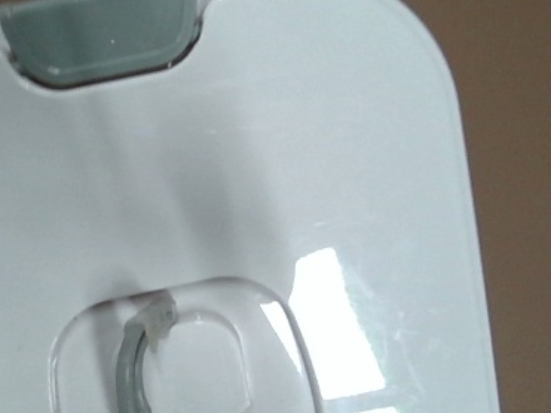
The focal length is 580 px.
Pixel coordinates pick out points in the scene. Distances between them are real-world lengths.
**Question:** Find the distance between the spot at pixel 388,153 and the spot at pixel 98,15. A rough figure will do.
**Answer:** About 11 centimetres.

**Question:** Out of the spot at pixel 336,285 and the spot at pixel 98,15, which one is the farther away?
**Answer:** I'd go with the spot at pixel 336,285.

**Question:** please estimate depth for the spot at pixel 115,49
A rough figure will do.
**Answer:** Approximately 18 centimetres.

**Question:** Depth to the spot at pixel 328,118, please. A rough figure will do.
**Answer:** 20 centimetres, roughly.

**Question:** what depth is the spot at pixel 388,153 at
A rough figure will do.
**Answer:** The spot at pixel 388,153 sits about 21 centimetres away.

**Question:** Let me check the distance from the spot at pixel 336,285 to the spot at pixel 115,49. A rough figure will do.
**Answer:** 11 centimetres or so.

